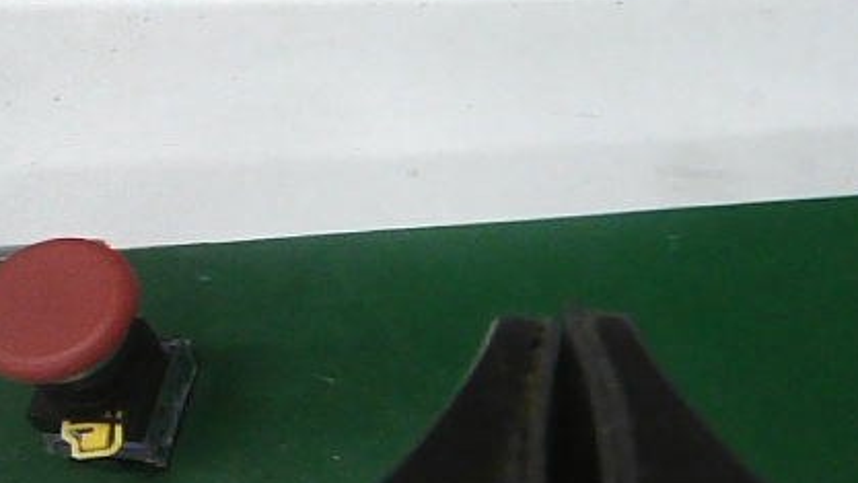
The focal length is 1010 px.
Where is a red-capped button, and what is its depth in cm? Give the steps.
Location: (52, 311)
Edge pixels: (53, 241), (53, 381)
Apparent span = 381 - 241 = 140 px
Actual span: about 3.6 cm
Depth = focal length * actual span / apparent span = 1010 * 3.6 / 140 = 26.0 cm
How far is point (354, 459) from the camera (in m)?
0.299
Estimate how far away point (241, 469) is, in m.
0.295
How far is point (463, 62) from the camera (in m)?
0.462
